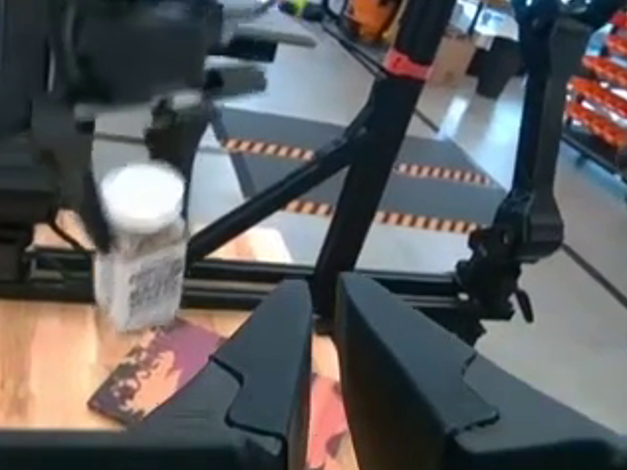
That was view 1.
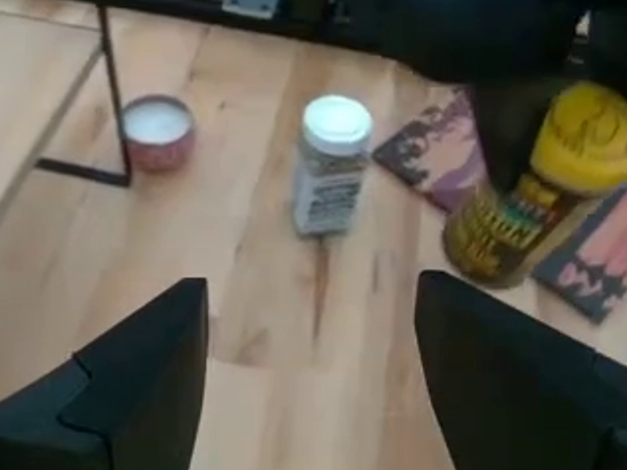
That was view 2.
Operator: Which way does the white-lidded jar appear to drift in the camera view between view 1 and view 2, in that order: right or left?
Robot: right
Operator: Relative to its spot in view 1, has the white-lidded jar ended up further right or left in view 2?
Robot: right
